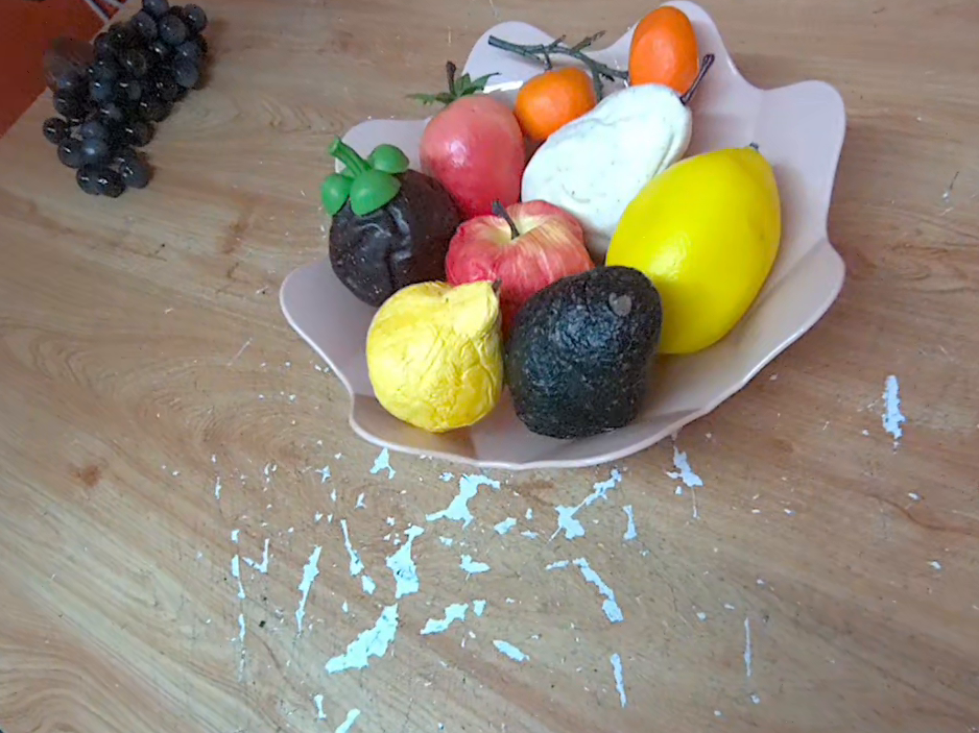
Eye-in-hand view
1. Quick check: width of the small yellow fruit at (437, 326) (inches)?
2.0 in.
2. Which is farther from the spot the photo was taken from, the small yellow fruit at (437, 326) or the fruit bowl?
The fruit bowl.
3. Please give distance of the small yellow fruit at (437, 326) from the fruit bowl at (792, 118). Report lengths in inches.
7.2 in.
